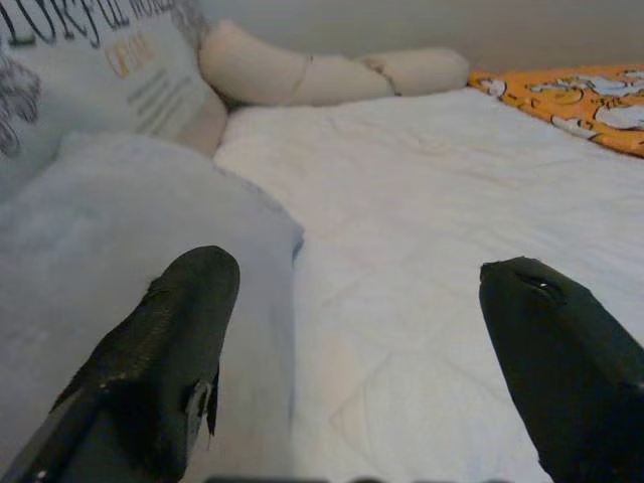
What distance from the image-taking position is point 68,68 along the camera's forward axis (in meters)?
0.44

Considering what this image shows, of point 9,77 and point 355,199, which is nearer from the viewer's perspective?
point 9,77

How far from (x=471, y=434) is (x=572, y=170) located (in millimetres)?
547

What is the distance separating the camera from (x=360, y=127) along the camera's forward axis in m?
0.89

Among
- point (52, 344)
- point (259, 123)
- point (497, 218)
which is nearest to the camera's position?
point (52, 344)

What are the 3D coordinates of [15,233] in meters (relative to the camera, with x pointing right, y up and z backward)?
(-0.155, 0.005, -0.203)

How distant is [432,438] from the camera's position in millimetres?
292

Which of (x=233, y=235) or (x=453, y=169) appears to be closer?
(x=233, y=235)

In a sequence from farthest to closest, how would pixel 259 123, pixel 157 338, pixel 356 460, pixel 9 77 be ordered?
pixel 259 123, pixel 9 77, pixel 356 460, pixel 157 338

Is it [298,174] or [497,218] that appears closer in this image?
[497,218]

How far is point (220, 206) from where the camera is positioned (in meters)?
0.33

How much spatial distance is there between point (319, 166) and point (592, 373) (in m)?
0.68

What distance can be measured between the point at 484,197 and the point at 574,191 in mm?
138

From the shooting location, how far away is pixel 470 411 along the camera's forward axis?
0.31 m

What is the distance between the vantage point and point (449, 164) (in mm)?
713

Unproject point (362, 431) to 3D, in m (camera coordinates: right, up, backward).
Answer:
(0.027, -0.136, -0.298)

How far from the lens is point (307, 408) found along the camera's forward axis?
315 millimetres

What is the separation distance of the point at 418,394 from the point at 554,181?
0.48 m

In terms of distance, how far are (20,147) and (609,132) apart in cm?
93.0

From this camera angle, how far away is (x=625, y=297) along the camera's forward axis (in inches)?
16.17

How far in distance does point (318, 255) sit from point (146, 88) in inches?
15.00

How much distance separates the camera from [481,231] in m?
0.52

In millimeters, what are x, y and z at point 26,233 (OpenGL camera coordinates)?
(-151, 5, -206)
